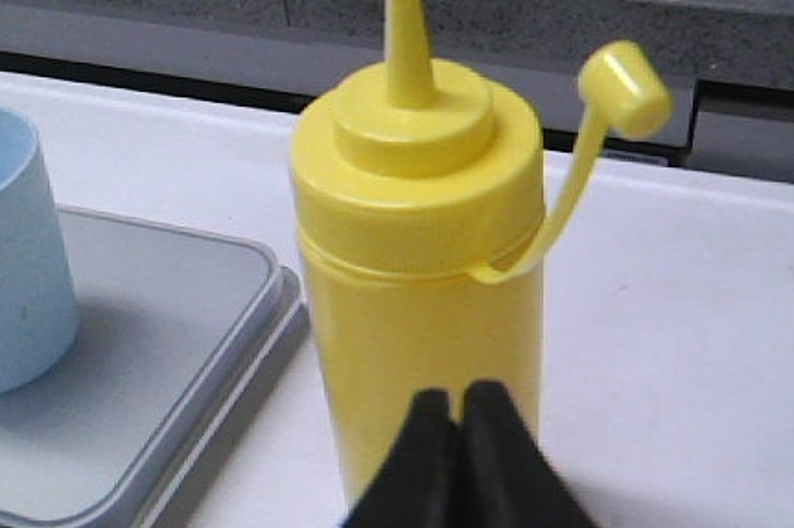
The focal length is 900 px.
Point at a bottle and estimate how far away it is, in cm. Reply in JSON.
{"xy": [424, 230], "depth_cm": 19.5}
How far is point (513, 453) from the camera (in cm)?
9.4
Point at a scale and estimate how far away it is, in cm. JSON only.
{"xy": [19, 497], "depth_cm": 28.6}
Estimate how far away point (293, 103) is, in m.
0.549
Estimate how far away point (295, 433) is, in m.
0.345
